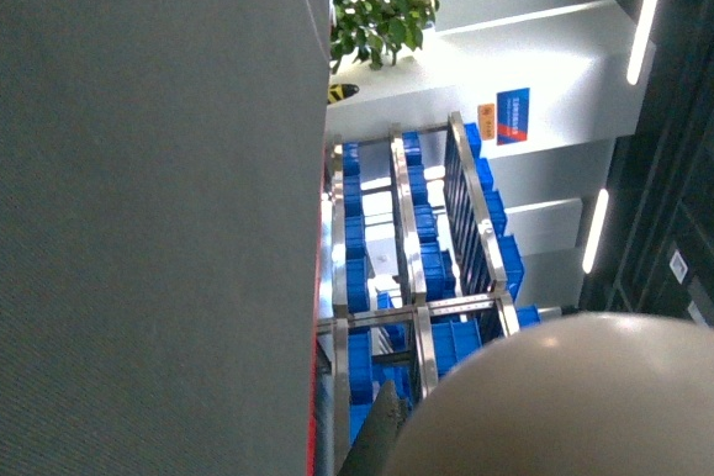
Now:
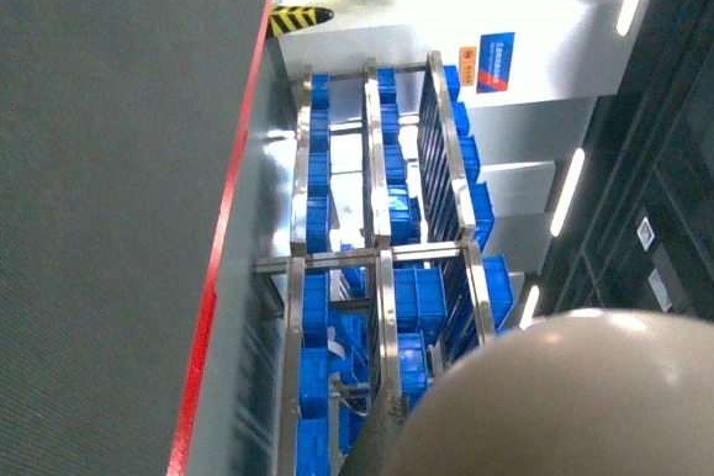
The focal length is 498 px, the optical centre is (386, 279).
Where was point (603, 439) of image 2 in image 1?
on the gripper
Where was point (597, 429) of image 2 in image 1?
on the gripper
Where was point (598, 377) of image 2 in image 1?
on the gripper
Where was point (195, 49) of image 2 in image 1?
[285, 242]
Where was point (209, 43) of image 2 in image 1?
[291, 230]
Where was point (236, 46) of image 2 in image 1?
[305, 215]
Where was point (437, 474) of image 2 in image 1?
on the gripper
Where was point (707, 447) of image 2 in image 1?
on the gripper
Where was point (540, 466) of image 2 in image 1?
on the gripper
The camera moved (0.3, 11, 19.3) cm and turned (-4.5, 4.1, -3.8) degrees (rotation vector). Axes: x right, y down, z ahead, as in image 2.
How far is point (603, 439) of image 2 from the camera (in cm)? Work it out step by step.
Match in image 1: it moves with the camera, so can't triangulate
Depth ≈ 6.7 cm
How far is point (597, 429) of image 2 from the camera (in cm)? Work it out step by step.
Match in image 1: it moves with the camera, so can't triangulate
Depth ≈ 6.8 cm
